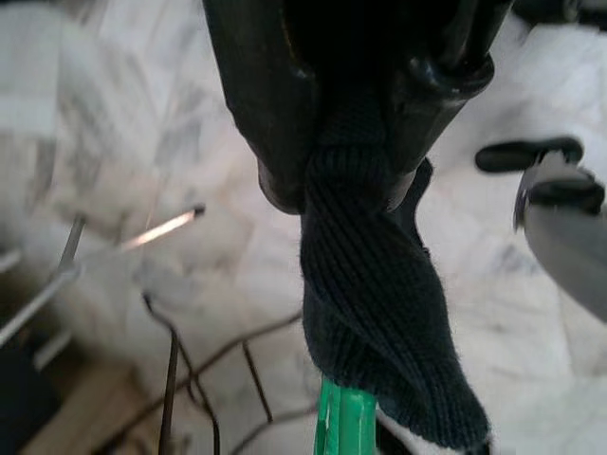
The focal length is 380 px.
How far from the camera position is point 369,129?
6.1 centimetres

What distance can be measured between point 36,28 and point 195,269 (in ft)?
2.43

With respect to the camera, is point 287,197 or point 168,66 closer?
point 287,197

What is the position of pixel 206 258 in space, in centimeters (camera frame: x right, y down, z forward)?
(-28.7, 7.1, 114.1)

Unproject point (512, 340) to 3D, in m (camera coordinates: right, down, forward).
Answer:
(0.564, 0.284, 1.013)

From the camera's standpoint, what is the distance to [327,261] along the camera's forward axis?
0.06m

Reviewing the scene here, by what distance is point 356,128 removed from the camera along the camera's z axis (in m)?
0.06

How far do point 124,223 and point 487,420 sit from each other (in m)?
1.23

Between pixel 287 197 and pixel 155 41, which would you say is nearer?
pixel 287 197

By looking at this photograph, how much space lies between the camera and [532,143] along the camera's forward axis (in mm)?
740

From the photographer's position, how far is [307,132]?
0.203 feet

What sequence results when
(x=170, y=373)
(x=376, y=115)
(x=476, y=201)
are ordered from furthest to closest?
(x=170, y=373)
(x=476, y=201)
(x=376, y=115)

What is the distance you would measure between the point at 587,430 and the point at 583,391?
171 millimetres

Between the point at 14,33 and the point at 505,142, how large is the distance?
119.9 centimetres

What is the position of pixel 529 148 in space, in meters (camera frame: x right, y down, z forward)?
(0.439, -0.167, 0.729)

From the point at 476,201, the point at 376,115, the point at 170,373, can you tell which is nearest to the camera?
the point at 376,115

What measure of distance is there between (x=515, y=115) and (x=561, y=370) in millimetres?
721

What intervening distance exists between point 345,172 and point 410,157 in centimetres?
1.6

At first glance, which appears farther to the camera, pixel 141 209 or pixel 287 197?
pixel 141 209

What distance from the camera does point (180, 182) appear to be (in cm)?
103.1

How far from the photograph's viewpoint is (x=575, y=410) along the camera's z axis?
3.546 feet

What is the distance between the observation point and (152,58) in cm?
90.1

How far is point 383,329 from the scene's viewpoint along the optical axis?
2.17 inches
